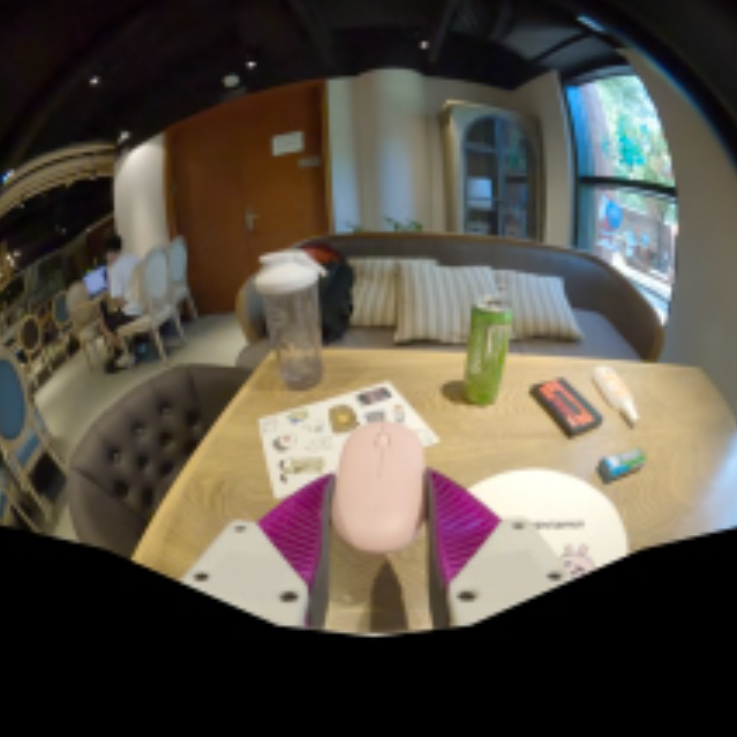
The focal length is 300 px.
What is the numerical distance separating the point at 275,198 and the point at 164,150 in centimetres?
171.0

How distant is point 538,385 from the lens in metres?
0.434

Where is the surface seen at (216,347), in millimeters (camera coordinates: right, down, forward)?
(-1385, -184, 2507)

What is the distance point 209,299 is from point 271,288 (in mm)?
3433

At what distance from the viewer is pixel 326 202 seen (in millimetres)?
2576

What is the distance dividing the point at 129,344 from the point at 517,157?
404.2 centimetres

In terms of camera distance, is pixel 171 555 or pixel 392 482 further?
pixel 171 555

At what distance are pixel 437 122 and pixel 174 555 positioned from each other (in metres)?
3.273

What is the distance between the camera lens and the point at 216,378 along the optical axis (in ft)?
2.275

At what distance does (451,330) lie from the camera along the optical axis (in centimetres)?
108.1

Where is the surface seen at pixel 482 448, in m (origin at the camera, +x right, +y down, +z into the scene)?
(0.145, 0.102, 0.359)

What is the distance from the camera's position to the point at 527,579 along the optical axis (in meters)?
0.061

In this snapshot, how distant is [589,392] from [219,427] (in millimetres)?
620

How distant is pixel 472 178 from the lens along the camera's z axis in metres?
2.083

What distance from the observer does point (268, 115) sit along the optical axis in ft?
7.036

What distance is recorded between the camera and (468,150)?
6.484 ft

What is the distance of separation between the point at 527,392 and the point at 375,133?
288.3 centimetres

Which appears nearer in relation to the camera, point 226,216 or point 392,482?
point 392,482

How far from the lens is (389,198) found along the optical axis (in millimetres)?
2550

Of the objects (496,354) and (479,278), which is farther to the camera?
(479,278)

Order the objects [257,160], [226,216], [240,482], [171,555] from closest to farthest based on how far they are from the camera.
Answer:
[171,555] → [240,482] → [257,160] → [226,216]

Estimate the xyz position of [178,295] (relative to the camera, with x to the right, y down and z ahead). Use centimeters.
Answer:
(-201.2, -75.4, 266.5)

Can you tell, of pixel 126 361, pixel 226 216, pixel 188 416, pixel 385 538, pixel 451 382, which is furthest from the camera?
pixel 226 216
